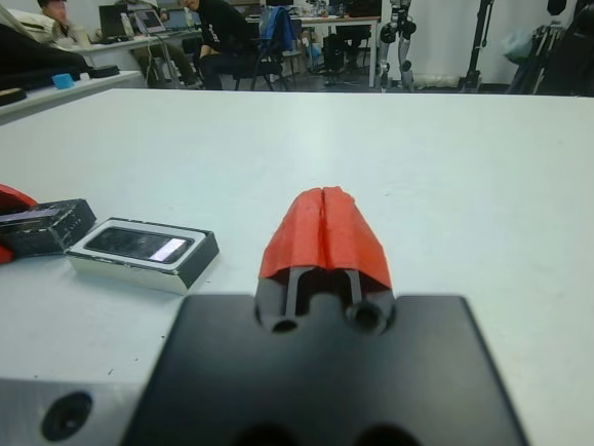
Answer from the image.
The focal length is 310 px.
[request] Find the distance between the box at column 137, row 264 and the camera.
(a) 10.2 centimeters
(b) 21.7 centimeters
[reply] (b) 21.7 centimeters
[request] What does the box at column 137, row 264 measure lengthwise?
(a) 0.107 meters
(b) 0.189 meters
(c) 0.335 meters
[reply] (a) 0.107 meters
